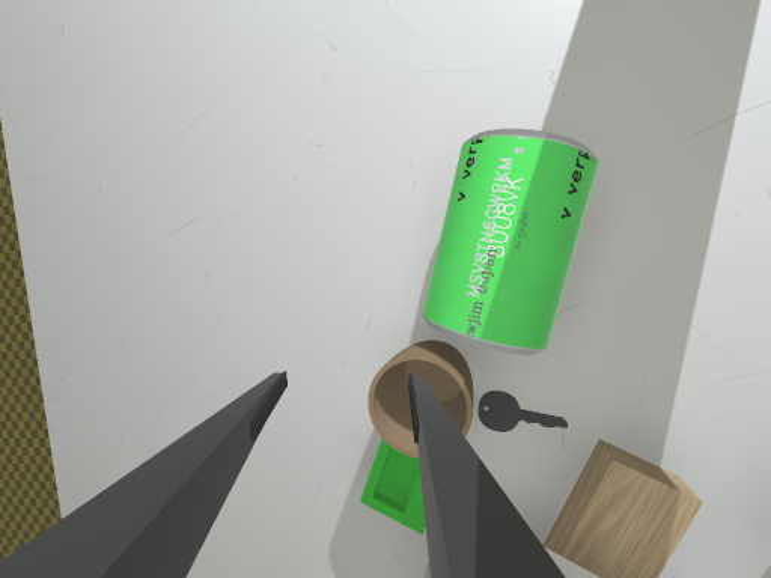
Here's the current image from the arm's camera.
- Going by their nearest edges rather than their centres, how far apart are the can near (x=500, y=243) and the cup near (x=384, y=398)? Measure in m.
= 0.013
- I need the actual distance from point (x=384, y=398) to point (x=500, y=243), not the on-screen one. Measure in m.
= 0.120
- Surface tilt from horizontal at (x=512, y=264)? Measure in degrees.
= 8
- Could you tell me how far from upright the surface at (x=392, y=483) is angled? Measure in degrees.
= 90
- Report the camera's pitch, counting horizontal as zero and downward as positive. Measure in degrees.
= 74
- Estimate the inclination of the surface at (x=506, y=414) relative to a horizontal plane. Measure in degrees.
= 0
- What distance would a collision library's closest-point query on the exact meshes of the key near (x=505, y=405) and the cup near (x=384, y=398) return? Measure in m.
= 0.012
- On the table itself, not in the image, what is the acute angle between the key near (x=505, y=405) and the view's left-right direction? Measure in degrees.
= 6
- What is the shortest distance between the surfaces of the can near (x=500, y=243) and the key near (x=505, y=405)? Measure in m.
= 0.042
